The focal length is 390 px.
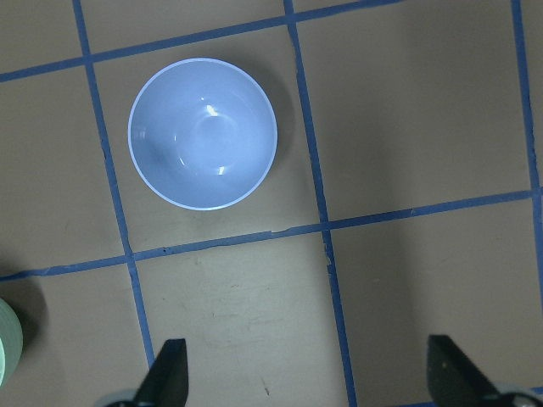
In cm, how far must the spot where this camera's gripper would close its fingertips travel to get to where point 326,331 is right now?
33.6

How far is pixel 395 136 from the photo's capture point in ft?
1.48

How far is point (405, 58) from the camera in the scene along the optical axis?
0.44m

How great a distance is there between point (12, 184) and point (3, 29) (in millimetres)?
183

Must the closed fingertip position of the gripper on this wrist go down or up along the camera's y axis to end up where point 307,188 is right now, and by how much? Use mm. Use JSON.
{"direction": "up", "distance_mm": 77}

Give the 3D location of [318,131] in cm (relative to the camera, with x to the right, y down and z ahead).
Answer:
(5.2, -8.6, 45.4)

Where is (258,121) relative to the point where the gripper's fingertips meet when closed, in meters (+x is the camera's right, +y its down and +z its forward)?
(-0.029, -0.146, 0.259)

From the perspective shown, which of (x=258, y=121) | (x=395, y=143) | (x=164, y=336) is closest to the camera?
(x=258, y=121)

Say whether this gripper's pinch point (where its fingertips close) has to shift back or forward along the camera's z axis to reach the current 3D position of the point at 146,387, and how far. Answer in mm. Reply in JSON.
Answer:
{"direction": "back", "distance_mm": 46}

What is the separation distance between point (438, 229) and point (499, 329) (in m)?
0.14

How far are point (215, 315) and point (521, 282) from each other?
1.194ft

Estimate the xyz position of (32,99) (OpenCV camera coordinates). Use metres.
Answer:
(-0.287, -0.126, 0.467)

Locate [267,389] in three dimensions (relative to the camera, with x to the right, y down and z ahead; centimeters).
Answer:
(-0.8, 23.0, 49.0)

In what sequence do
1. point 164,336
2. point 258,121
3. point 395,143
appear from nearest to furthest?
1. point 258,121
2. point 395,143
3. point 164,336

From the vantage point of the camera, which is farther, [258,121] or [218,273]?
[218,273]

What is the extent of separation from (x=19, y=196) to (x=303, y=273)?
36.0cm

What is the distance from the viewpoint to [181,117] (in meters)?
0.44

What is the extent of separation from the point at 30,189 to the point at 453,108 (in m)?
0.51

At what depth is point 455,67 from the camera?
43.8 centimetres

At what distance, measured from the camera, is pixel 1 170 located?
1.571 feet

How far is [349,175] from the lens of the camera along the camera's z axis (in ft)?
1.50

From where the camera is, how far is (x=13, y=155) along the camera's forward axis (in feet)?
1.56

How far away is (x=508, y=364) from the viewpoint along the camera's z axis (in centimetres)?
47.0

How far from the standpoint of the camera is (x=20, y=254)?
48.9cm

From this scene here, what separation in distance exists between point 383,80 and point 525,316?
0.32m

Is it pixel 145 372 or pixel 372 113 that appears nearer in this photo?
pixel 372 113
